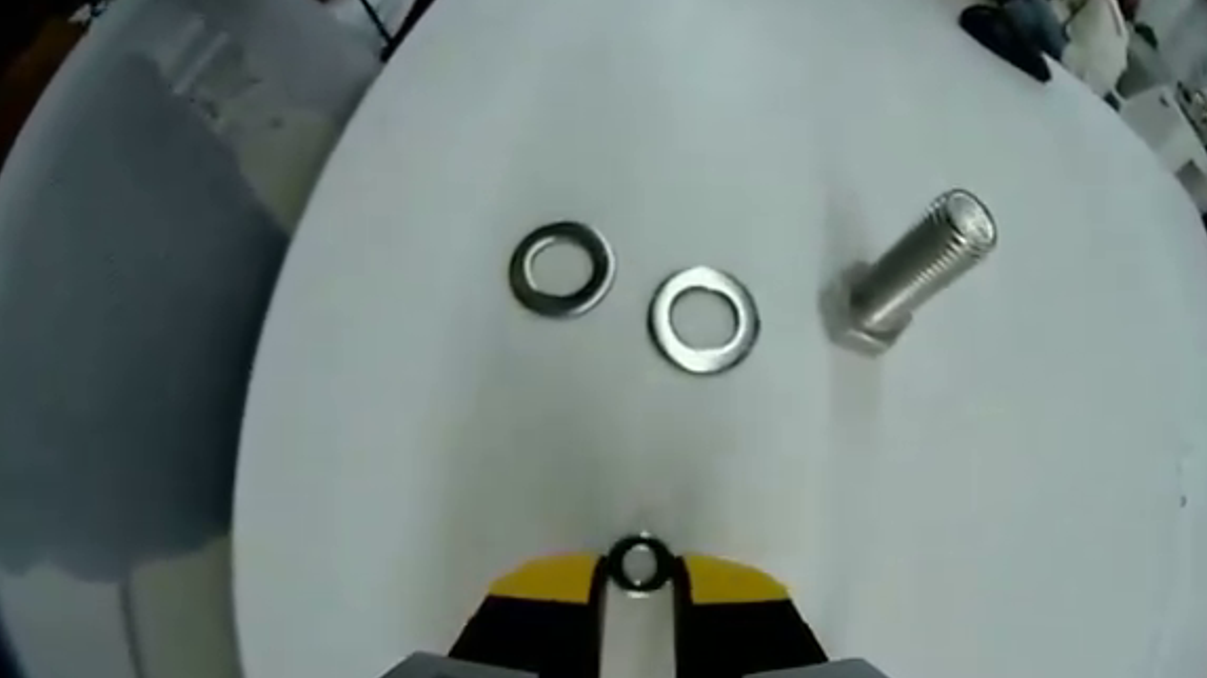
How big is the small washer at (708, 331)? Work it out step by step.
Actual span: about 3.5 cm
Edge pixels: (679, 272), (727, 368)
Span in the image = sqrt((727 - 679)^2 + (368 - 272)^2) = 107 px
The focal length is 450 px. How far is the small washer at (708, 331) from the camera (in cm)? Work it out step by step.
Depth = focal length * actual span / span in the image = 450 * 3.5 / 107 = 14.7 cm
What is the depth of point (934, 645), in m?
0.107
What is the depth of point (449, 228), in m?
0.152
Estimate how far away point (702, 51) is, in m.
0.180
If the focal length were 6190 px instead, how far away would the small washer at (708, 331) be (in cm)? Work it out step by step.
Depth = focal length * actual span / span in the image = 6190 * 3.5 / 107 = 202.5 cm
